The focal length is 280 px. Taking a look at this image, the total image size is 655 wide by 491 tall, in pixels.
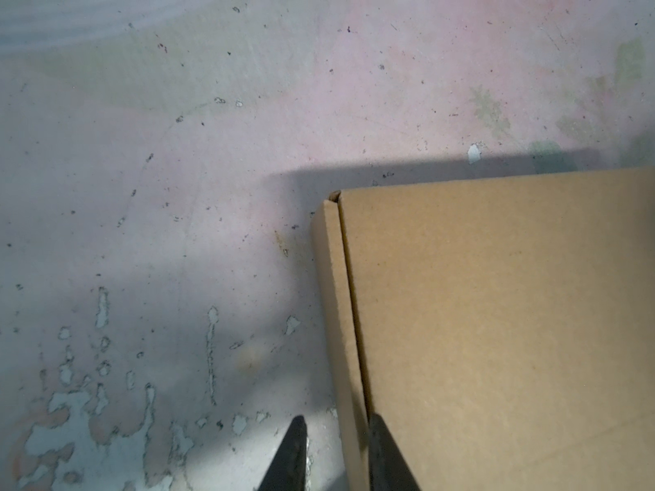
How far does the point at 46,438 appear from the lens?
11.2cm

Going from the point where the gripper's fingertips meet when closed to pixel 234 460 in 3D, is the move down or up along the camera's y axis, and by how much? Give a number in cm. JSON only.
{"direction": "down", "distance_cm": 3.6}

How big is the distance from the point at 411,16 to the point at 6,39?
0.206 meters

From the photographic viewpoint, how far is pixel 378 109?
0.167m

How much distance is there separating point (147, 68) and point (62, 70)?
35mm

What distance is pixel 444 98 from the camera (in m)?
0.178

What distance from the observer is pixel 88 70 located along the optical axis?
13.9 centimetres

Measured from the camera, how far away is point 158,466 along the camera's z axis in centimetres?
11.7

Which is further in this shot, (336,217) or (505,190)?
(505,190)

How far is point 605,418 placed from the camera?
4.70 inches

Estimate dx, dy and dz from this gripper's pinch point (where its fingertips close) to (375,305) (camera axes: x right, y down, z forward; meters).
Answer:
(0.017, -0.036, 0.014)

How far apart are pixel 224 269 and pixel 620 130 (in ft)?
0.965

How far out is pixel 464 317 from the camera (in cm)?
11.2

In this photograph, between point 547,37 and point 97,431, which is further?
point 547,37

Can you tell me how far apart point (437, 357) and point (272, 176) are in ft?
0.369

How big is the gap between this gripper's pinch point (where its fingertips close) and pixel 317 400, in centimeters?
4.8

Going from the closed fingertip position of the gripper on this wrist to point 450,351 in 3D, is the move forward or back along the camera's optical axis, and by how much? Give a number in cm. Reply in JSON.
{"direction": "forward", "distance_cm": 1.8}

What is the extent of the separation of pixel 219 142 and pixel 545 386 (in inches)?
7.38

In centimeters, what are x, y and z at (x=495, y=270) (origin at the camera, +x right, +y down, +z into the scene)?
(7.4, 1.1, 12.0)

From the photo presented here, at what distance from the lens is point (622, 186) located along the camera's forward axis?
14.5 centimetres

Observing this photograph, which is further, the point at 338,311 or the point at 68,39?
the point at 68,39

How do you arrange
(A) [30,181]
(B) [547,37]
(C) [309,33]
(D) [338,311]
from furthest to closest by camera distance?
1. (B) [547,37]
2. (C) [309,33]
3. (A) [30,181]
4. (D) [338,311]

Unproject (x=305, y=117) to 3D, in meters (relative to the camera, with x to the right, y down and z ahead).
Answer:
(-0.012, -0.065, 0.157)

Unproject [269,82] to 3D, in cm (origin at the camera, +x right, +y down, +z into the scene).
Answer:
(-3.1, -8.1, 15.6)

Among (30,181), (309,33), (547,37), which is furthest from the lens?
(547,37)

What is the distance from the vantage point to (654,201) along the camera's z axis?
148mm

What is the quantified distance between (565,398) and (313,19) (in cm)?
22.3
